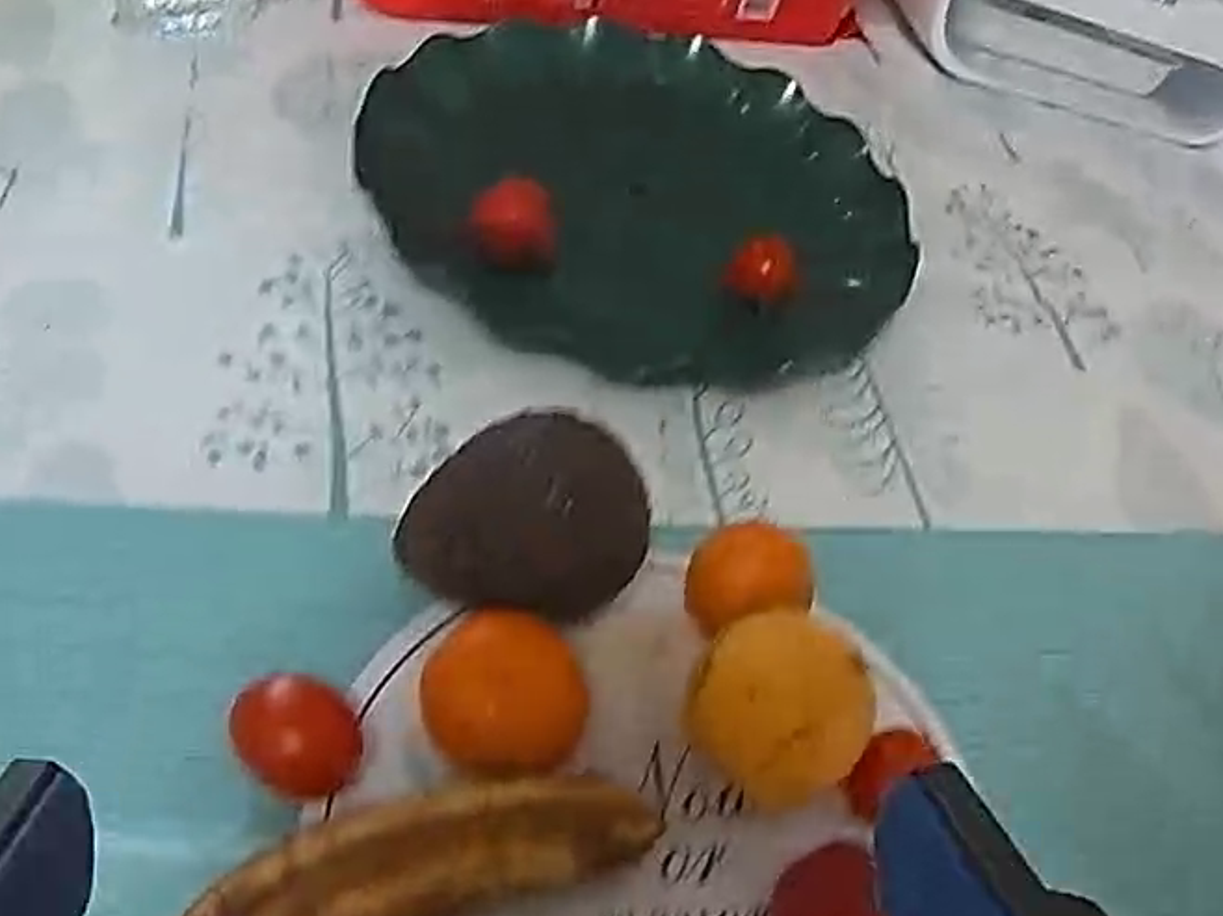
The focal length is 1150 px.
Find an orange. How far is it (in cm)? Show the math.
Position in the image: (506, 692)
Opposite edges: (419, 695), (588, 695)
Apparent span = 588 − 419 = 169 px
True span ≈ 4.5 cm
Distance from the camera = focal length × true span ÷ apparent span = 1150 × 4.5 ÷ 169 = 30.6 cm
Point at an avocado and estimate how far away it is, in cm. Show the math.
Position in the image: (525, 515)
Opposite edges: (463, 612), (607, 429)
Apparent span = √((607 − 463)² + (612 − 429)²) = 233 px
True span ≈ 6.5 cm
Distance from the camera = focal length × true span ÷ apparent span = 1150 × 6.5 ÷ 233 = 32.1 cm
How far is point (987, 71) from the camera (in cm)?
60.7
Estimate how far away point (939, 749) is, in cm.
33.2
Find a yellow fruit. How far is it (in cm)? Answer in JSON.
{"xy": [779, 710], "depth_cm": 28.4}
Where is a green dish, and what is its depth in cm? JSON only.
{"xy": [645, 88], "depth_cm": 52.5}
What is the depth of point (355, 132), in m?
0.449
